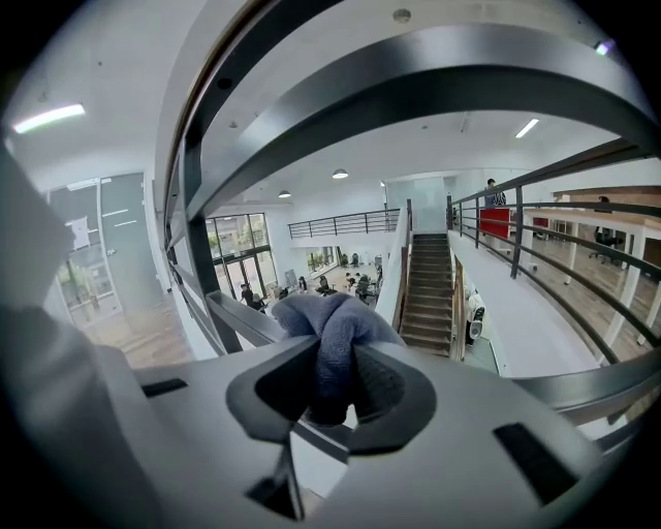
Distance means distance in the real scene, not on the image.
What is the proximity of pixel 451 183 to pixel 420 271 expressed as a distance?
185.76 inches

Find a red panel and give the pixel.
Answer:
[499, 221]

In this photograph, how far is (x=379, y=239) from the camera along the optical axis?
6.389 m

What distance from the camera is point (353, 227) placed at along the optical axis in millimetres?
7009

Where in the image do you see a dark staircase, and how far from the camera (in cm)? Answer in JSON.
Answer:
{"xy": [426, 293], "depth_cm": 393.0}

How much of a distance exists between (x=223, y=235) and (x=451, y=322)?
900.0cm

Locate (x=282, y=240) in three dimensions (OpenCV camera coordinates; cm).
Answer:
(-287.6, -123.0, 889.6)

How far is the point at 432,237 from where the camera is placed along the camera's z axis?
5.031m

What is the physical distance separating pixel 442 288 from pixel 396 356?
4.842m

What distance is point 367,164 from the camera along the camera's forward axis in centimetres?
561.6

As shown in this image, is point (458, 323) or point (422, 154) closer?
point (458, 323)

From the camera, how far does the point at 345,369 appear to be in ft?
0.323

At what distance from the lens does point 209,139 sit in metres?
2.955

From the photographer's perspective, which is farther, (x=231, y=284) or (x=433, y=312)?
(x=231, y=284)

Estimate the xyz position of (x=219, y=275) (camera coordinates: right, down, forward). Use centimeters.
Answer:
(-504.0, 64.2, 614.7)

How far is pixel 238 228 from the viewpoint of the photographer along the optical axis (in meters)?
6.942

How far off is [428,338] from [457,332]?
0.720 metres

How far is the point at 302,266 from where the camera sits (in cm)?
1015.0

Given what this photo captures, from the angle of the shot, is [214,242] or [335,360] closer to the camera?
[335,360]
